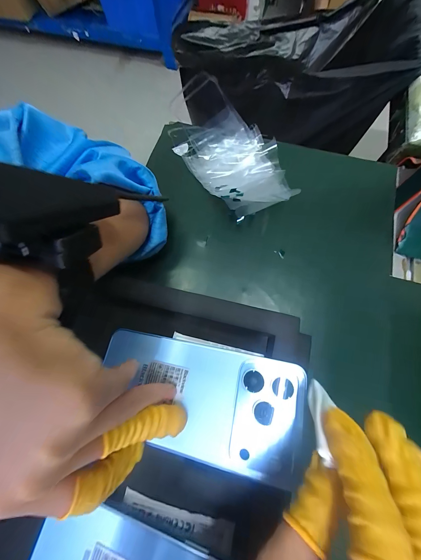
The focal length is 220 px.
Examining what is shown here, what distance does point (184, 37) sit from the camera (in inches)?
19.73

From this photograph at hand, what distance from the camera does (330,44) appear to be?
57.3 centimetres

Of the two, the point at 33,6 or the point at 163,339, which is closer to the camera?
the point at 163,339

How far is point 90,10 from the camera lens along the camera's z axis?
1342 mm

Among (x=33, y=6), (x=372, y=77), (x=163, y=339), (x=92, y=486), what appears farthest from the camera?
(x=33, y=6)

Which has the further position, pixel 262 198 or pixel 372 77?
pixel 372 77

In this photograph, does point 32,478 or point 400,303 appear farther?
point 400,303

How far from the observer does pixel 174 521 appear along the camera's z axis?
163 mm

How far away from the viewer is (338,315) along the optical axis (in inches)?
11.08

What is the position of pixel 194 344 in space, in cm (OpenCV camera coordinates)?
(-1.3, 5.3, 18.3)

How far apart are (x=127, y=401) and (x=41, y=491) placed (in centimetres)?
4.6

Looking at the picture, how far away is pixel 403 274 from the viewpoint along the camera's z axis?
0.264m

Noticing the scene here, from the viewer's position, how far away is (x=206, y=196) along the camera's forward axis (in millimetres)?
293

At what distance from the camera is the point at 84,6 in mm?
1343

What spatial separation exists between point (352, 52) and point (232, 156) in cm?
54.7

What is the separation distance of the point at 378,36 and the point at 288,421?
0.781 meters

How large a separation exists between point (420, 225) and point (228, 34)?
2.098ft

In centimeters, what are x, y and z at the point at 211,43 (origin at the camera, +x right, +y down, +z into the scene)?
(0.2, -55.6, 49.8)

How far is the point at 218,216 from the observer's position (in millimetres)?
292

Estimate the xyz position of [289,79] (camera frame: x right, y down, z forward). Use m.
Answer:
(0.152, -0.388, 0.408)

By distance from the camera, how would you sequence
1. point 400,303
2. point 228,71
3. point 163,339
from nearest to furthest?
point 163,339 < point 400,303 < point 228,71

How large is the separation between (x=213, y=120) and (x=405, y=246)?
0.987 feet

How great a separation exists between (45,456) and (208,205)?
27.3 centimetres
